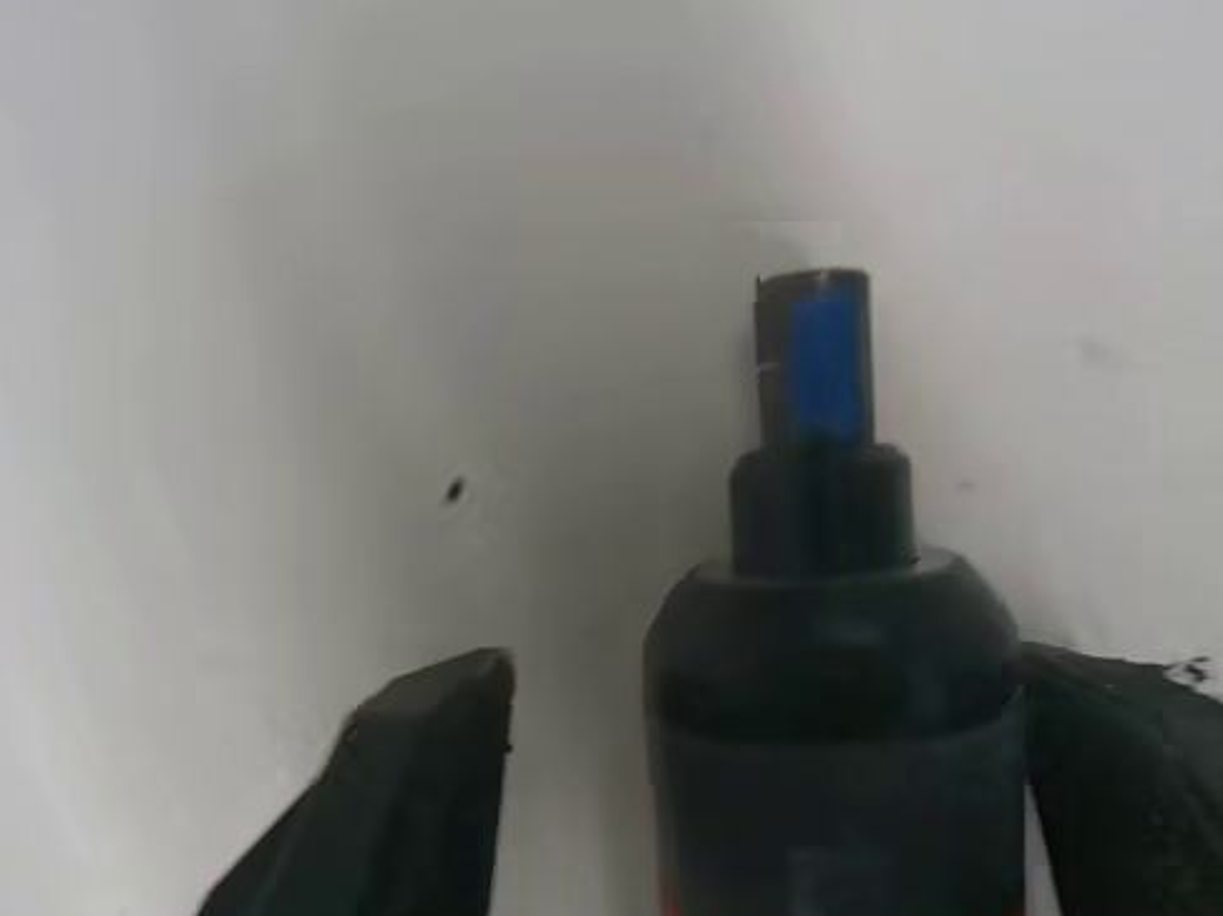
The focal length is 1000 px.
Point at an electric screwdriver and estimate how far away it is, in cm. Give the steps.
Position in the image: (836, 811)
Endpoints: (650, 728), (1022, 728)
Size in the image = 1022 − 650 = 372 px
Actual size ≈ 3.2 cm
Distance from the camera = focal length × actual size ÷ size in the image = 1000 × 3.2 ÷ 372 = 8.6 cm
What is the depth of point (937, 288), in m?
0.094
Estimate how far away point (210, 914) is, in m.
0.065
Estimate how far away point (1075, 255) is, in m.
0.092
